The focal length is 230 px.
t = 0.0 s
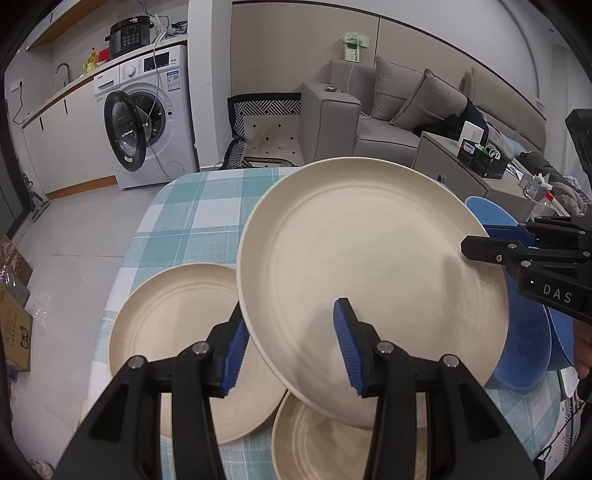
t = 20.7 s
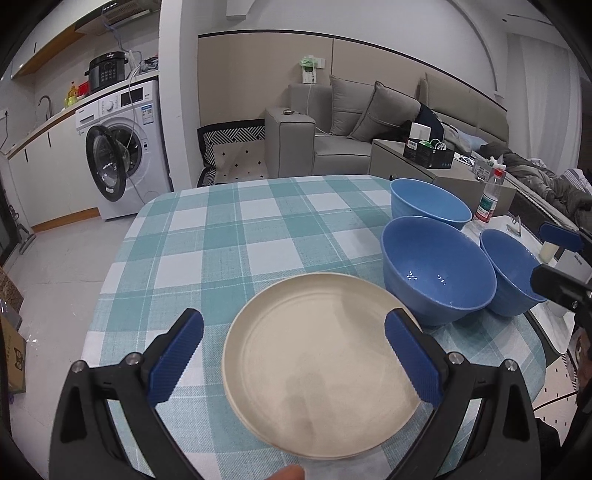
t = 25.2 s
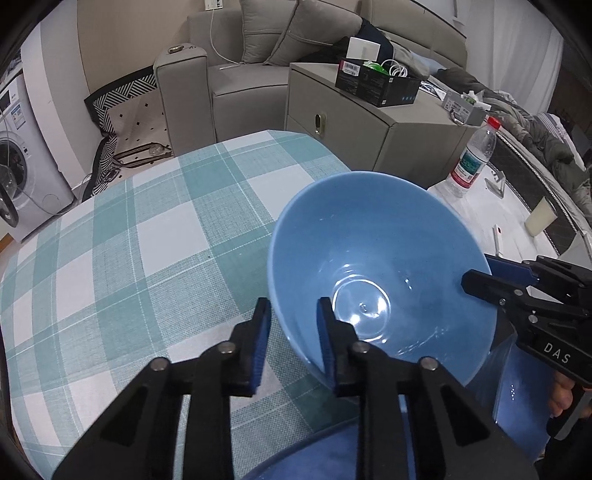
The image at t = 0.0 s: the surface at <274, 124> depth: 1570 millimeters
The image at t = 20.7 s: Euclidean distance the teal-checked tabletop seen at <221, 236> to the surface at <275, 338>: 222 millimeters
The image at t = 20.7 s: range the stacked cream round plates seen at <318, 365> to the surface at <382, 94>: 1443 millimeters
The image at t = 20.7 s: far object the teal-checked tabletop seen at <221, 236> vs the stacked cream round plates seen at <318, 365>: the teal-checked tabletop
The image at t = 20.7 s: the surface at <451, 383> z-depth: 53 millimeters
